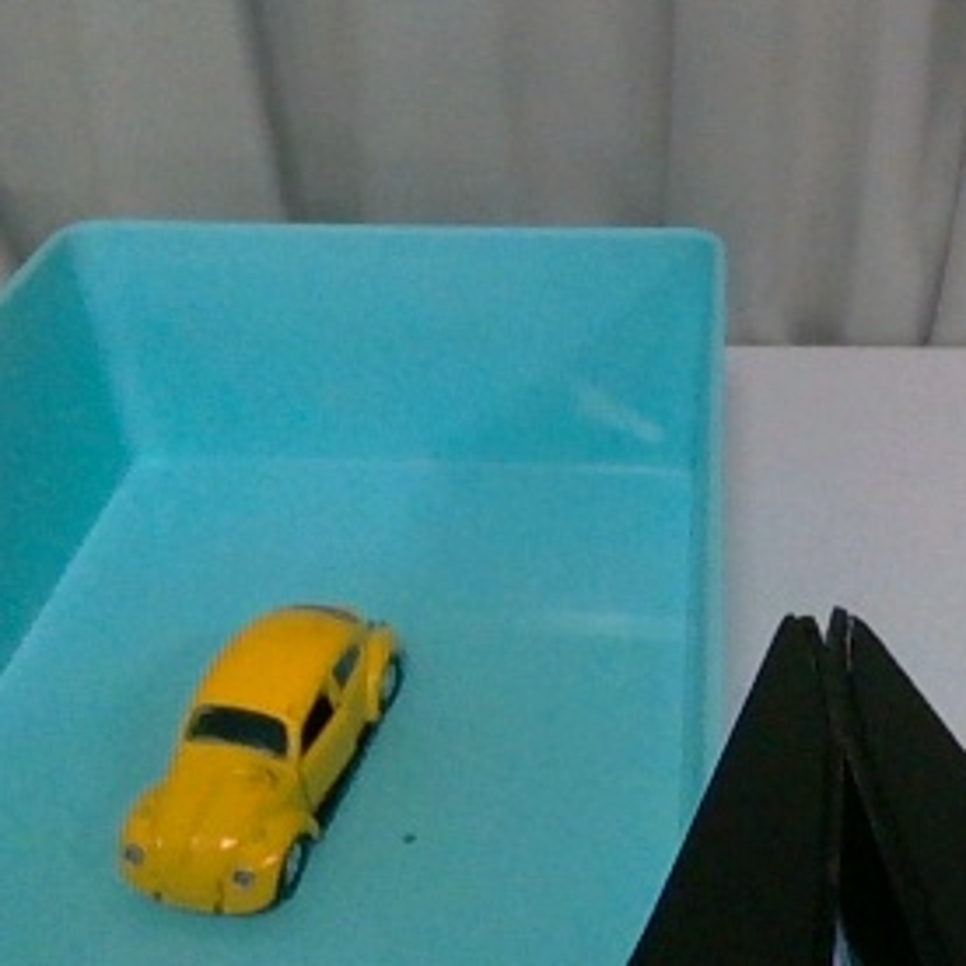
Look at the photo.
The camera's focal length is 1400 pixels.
**Width across the toy, please. (Unit: meters)**
0.045

**From the image, estimate how long the toy really is. (Unit: meters)**
0.091

**At what distance from the camera does the toy appear (meters)?**
0.366

